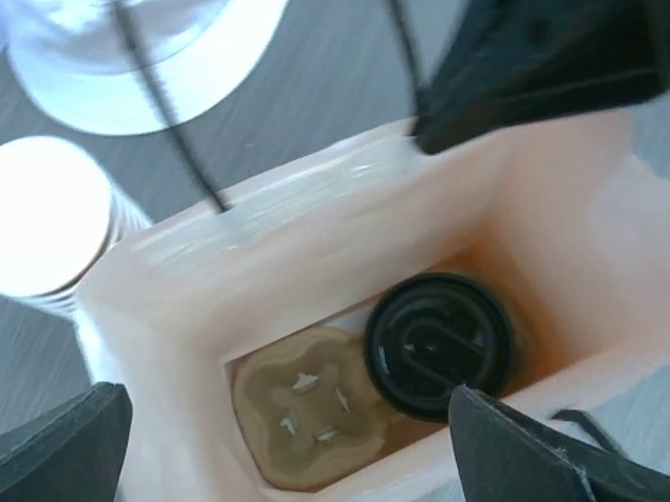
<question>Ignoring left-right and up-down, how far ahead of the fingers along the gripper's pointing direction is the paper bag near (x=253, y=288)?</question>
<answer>About 12.7 centimetres along the axis.</answer>
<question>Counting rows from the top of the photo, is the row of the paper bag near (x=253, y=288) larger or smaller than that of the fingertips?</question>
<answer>The row number is smaller for the paper bag near (x=253, y=288).</answer>
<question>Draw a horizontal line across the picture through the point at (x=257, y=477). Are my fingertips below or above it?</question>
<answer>In the picture, the fingertips are above the point at (x=257, y=477).</answer>
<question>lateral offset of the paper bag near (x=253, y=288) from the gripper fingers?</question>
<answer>2.1 centimetres to the left, approximately.</answer>
